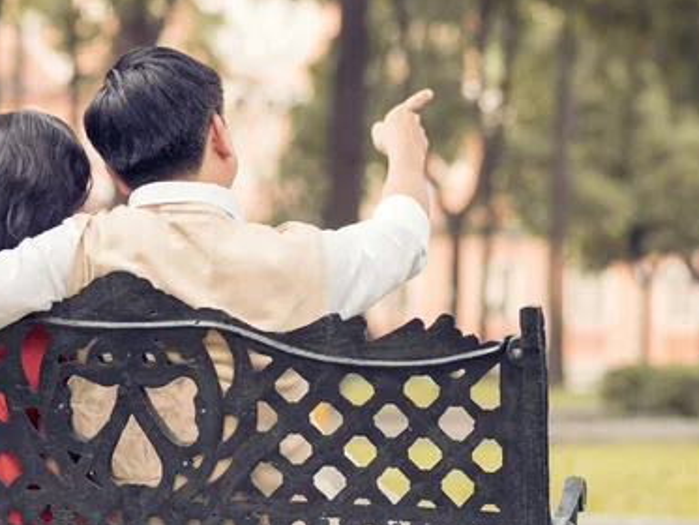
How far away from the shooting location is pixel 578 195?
2810 cm

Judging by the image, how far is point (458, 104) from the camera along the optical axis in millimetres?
24524

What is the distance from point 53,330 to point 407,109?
0.85 meters

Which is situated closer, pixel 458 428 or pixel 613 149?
pixel 458 428

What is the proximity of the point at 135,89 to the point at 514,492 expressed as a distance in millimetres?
1067

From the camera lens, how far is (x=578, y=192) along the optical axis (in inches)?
1105

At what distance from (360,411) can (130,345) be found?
45 centimetres

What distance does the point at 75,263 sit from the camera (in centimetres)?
312

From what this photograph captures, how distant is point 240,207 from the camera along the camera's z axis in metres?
3.16

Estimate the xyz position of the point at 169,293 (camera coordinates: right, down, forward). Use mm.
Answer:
(-339, 58, 3065)

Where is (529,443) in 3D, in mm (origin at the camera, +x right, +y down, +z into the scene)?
(326, 327, 2957)

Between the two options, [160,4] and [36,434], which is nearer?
[36,434]

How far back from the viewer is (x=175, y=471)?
3.09m

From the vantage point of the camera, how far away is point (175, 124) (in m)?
3.20

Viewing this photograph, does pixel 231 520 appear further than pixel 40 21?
No

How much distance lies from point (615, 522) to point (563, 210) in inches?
670

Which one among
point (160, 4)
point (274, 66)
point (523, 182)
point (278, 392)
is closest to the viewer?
point (278, 392)

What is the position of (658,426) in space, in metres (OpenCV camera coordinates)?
(3.11, 1.65, 16.48)

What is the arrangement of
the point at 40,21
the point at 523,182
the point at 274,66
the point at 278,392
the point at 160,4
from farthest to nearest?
the point at 274,66 → the point at 523,182 → the point at 40,21 → the point at 160,4 → the point at 278,392

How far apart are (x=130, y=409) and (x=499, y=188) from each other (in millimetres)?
25509

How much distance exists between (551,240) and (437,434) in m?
21.6

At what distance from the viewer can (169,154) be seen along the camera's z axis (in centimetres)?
321

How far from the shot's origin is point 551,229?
79.3ft
